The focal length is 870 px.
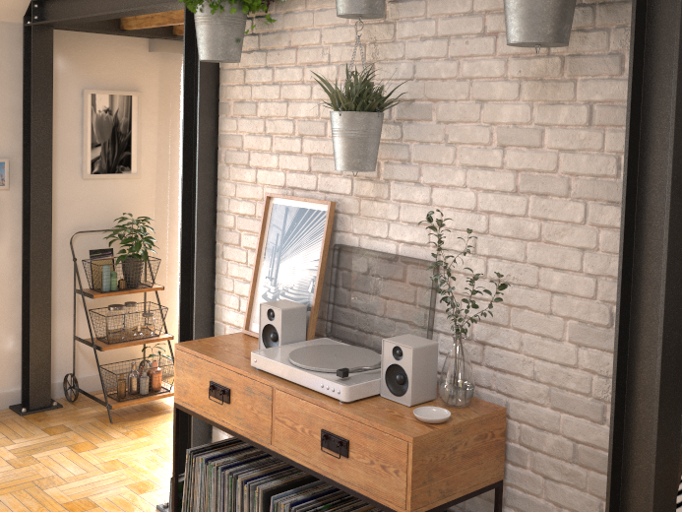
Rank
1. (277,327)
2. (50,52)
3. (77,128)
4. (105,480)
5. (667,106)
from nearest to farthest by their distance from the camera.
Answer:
(667,106), (277,327), (105,480), (50,52), (77,128)

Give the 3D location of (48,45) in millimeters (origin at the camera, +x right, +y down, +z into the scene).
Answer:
(-1759, -1262, 5162)

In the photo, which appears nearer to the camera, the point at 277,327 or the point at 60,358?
the point at 277,327

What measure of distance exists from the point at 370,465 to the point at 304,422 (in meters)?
0.31

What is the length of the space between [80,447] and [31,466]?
12.7 inches

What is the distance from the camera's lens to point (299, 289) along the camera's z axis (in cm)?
339

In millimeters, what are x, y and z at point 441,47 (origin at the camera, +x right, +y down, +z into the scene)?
(337, -698, 2879)

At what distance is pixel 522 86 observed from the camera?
2656mm

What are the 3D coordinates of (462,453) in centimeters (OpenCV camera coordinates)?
(36, 58, 265)

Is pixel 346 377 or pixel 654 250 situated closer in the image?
pixel 654 250

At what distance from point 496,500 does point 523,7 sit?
152cm

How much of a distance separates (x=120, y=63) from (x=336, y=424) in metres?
3.73

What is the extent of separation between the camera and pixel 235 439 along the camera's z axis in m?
3.55

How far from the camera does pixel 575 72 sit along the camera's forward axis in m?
2.51

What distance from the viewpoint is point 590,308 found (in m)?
2.55

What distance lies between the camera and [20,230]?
17.7 feet

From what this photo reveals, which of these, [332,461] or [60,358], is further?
[60,358]

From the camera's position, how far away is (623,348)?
95.0 inches

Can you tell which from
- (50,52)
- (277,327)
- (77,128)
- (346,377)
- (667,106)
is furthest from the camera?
(77,128)

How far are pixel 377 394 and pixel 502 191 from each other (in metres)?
0.76

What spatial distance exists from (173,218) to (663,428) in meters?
4.31

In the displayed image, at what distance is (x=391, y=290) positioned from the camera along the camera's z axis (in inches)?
123

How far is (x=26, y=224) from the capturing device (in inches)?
211
